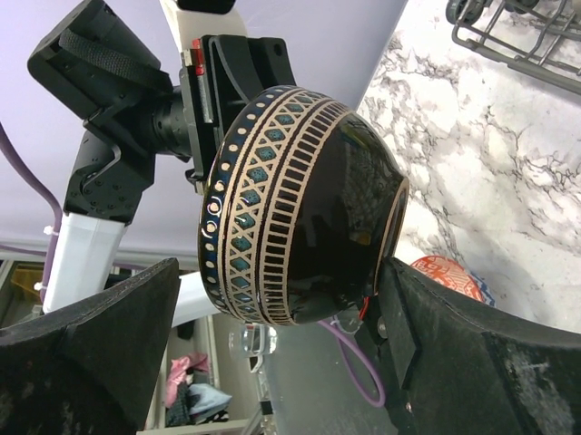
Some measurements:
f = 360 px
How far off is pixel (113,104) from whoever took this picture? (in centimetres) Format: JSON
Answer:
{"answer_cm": 25.5}
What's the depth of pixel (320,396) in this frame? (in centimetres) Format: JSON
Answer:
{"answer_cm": 63.1}
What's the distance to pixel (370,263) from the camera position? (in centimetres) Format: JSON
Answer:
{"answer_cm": 13.7}
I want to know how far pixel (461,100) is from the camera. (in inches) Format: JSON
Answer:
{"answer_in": 16.4}
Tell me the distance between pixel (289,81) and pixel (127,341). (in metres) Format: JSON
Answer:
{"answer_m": 0.191}
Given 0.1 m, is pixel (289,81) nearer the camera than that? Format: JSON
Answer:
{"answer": false}
